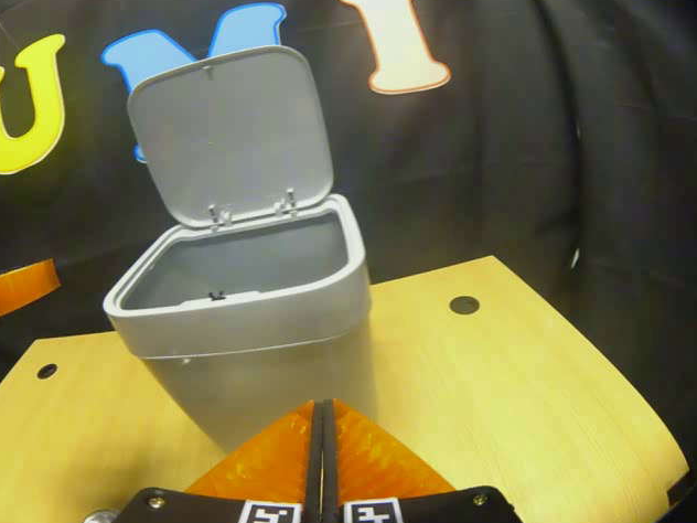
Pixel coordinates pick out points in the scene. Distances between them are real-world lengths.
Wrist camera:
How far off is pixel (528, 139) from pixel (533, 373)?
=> 56.7 centimeters
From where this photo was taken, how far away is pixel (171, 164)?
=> 34.1 centimeters
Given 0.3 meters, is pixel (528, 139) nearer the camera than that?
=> no
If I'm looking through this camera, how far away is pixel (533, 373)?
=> 44.4 centimeters
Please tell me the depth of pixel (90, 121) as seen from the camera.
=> 48.6 centimeters
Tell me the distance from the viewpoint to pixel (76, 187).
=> 53.6 centimeters
